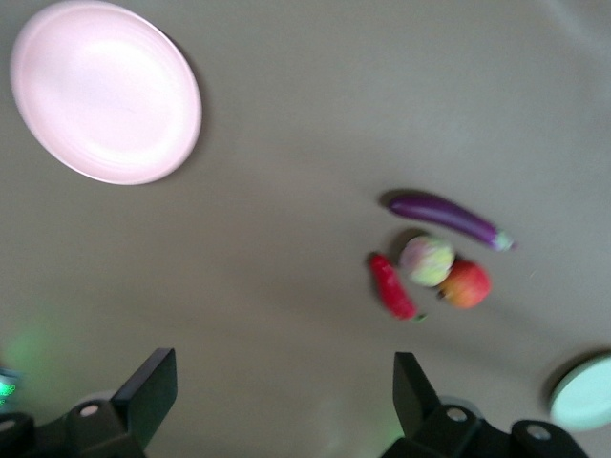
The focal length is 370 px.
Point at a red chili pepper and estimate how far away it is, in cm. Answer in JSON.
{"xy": [393, 295], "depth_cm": 58.6}
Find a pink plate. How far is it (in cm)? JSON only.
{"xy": [105, 88], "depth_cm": 43.1}
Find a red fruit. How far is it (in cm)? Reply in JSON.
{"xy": [468, 285], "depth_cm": 55.7}
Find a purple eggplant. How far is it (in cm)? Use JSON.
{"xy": [427, 207], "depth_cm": 53.2}
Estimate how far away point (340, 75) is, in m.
0.469
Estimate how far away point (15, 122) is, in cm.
44.1
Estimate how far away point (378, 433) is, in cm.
79.3
